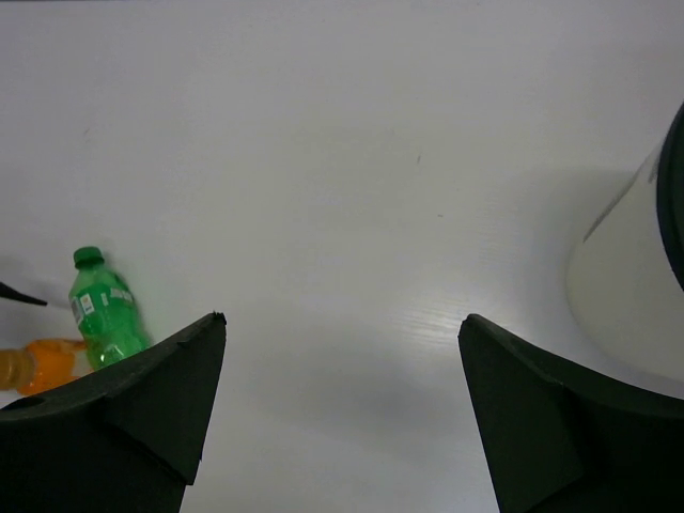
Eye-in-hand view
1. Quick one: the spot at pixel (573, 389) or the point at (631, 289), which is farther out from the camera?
the point at (631, 289)
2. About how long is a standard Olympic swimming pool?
50 metres
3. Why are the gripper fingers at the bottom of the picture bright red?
The gripper fingers aren't red; they are black.
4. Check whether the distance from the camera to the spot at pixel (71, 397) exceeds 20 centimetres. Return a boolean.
false
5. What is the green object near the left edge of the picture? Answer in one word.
Bottle
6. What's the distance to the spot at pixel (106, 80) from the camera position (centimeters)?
60.2 centimetres
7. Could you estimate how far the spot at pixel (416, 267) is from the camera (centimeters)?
44.4 centimetres
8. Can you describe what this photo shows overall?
The photo looks down on a pale, mostly empty surface, with two dark gripper fingers reaching in from the bottom corners. A couple of bottles lie near the left edge, along with the tip of something thin and dark. A large white rounded object with a dark rim is partly in view on the right.
